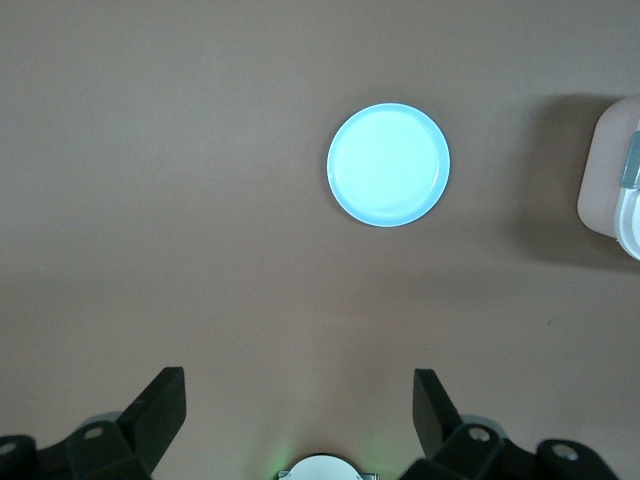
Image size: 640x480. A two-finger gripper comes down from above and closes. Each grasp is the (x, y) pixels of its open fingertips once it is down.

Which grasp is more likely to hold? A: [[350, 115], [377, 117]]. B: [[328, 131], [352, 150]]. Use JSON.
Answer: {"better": "B", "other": "finger_hits_object"}

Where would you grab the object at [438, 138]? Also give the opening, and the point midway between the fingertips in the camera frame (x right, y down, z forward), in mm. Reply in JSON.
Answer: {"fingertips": [[418, 178], [442, 202]], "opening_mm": 53, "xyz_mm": [168, -84, 608]}

